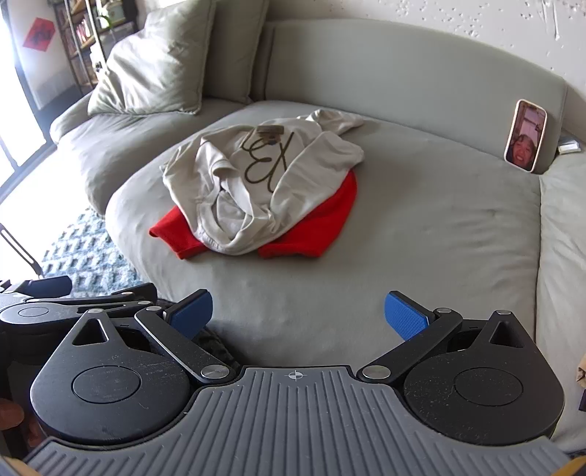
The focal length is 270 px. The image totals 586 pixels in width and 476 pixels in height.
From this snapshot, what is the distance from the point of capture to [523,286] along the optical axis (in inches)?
11.65

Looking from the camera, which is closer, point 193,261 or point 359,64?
point 193,261

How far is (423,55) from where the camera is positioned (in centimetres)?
45.5

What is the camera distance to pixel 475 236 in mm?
368

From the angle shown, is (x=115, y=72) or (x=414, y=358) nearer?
(x=414, y=358)

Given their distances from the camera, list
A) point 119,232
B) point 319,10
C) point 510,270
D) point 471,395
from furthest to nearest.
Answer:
point 319,10
point 119,232
point 510,270
point 471,395

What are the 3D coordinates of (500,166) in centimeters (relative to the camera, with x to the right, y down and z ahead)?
(44.1, -15.8, 45.2)

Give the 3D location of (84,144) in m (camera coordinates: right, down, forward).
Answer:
(-0.904, -0.404, 0.831)

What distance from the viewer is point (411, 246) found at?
0.363 metres

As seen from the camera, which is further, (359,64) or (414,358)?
(359,64)

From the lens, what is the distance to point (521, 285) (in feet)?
0.977

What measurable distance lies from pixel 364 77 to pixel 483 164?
34.6 centimetres

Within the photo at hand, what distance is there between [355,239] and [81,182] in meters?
0.787

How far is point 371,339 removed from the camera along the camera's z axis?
0.864 feet

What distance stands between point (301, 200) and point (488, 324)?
12.41 inches

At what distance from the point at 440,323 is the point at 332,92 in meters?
0.688

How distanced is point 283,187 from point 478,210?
0.343 m

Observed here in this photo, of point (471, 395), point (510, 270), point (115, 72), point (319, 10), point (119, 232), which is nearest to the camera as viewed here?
point (471, 395)

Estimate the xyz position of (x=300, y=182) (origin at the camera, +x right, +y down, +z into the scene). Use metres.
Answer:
(0.003, -0.081, 0.378)

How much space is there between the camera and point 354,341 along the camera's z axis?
0.867 ft

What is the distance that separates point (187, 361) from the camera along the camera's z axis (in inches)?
2.42

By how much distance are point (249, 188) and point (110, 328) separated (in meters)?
0.334

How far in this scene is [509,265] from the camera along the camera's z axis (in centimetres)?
32.3
